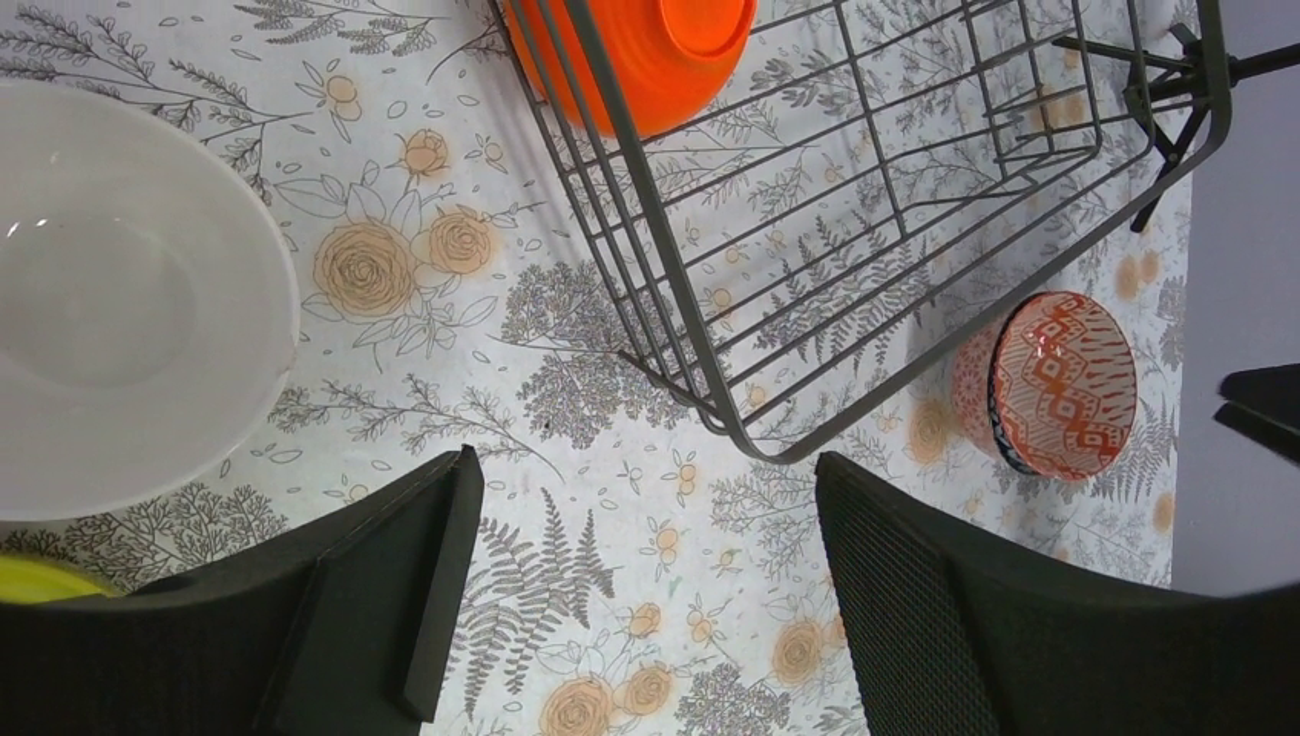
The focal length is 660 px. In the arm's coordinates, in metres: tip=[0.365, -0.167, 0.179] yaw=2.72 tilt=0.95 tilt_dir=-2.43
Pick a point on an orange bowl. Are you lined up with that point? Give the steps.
Orange bowl: pixel (675, 39)
Where the gripper would land if lowered vertically: (457, 402)
Gap right in the picture ≈ 0.058 m
Gap up in the picture ≈ 0.138 m
Picture right, in the arm's axes = (cos(yaw), sin(yaw)) = (cos(2.72), sin(2.72)) = (-0.912, 0.409)
Picture up, in the arm's axes = (-sin(yaw), cos(yaw)) = (-0.409, -0.912)
Move = gap right × picture right + gap up × picture up = 0.058 × (-0.912, 0.409) + 0.138 × (-0.409, -0.912) = (-0.109, -0.102) m
Target = tip + move = (0.365, -0.167) + (-0.109, -0.102) = (0.256, -0.269) m
Length of the move = √((-0.109)² + (-0.102)²) = 0.149 m
Lined up (within 0.02 m)? 0.149 ≥ 0.02, so no
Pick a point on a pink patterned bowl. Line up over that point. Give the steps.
Pink patterned bowl: pixel (1063, 399)
Where the gripper would land if lowered vertically: (457, 402)
Gap right in the picture ≈ 0.396 m
Gap up in the picture ≈ -0.011 m
Picture right, in the arm's axes = (cos(yaw), sin(yaw)) = (cos(2.72), sin(2.72)) = (-0.912, 0.409)
Picture up, in the arm's axes = (-sin(yaw), cos(yaw)) = (-0.409, -0.912)
Move = gap right × picture right + gap up × picture up = 0.396 × (-0.912, 0.409) + (-0.011) × (-0.409, -0.912) = (-0.357, 0.172) m
Target = tip + move = (0.365, -0.167) + (-0.357, 0.172) = (0.008, 0.005) m
Length of the move = √((-0.357)² + 0.172²) = 0.396 m
Lined up to begin with (within 0.02 m)? 0.396 ≥ 0.02, so no
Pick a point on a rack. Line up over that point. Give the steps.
Rack: pixel (823, 229)
Where the gripper would land if lowered vertically: (457, 402)
Gap right in the picture ≈ 0.215 m
Gap up in the picture ≈ 0.095 m
Picture right, in the arm's axes = (cos(yaw), sin(yaw)) = (cos(2.72), sin(2.72)) = (-0.912, 0.409)
Picture up, in the arm's axes = (-sin(yaw), cos(yaw)) = (-0.409, -0.912)
Move = gap right × picture right + gap up × picture up = 0.215 × (-0.912, 0.409) + 0.095 × (-0.409, -0.912) = (-0.235, 0.001) m
Target = tip + move = (0.365, -0.167) + (-0.235, 0.001) = (0.130, -0.166) m
Length of the move = √((-0.235)² + 0.001²) = 0.235 m
Lined up to begin with (within 0.02 m)? 0.235 ≥ 0.02, so no
